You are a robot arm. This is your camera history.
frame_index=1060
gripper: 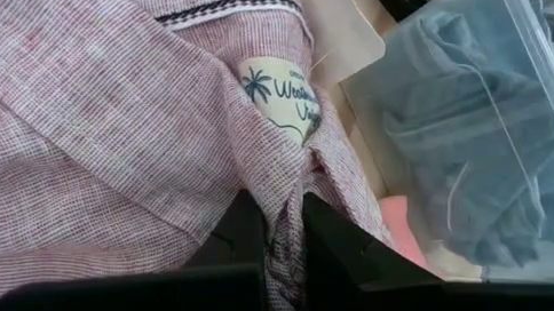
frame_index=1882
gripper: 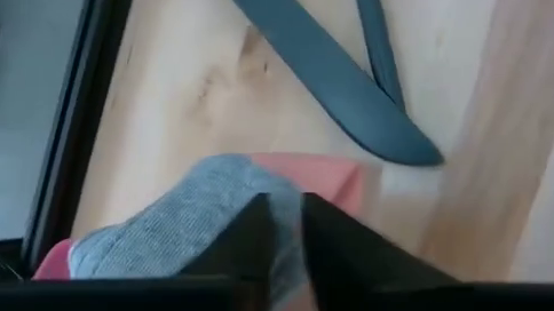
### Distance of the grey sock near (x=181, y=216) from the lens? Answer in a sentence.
Along the camera's viewing axis, the grey sock near (x=181, y=216) is 12 centimetres out.

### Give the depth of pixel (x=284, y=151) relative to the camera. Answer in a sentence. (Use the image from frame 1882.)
Seen from the camera, pixel (x=284, y=151) lies at a depth of 17 centimetres.

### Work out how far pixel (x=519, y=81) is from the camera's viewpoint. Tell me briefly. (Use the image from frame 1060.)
Pixel (x=519, y=81) sits 24 centimetres from the camera.

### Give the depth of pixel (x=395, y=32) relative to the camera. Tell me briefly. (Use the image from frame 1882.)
Pixel (x=395, y=32) is at a depth of 15 centimetres.

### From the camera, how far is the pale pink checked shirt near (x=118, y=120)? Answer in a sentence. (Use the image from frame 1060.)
Seen from the camera, the pale pink checked shirt near (x=118, y=120) lies at a depth of 10 centimetres.

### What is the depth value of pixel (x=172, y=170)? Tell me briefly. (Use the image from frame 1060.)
From the lens, pixel (x=172, y=170) is about 11 centimetres away.

